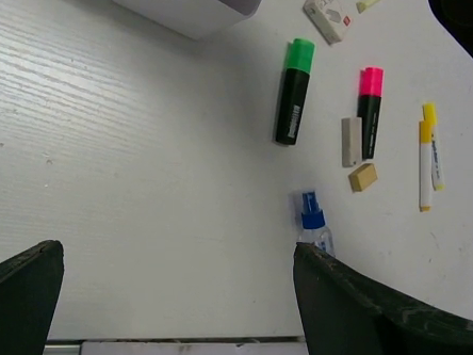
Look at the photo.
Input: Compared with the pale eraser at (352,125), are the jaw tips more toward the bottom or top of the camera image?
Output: bottom
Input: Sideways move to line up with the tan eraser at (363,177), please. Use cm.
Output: 20.4 cm right
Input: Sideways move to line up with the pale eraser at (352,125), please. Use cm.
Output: 18.5 cm right
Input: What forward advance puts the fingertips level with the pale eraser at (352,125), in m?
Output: 0.286 m
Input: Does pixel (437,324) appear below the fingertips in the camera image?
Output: yes
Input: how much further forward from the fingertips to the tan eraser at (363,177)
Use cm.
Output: 25.0 cm
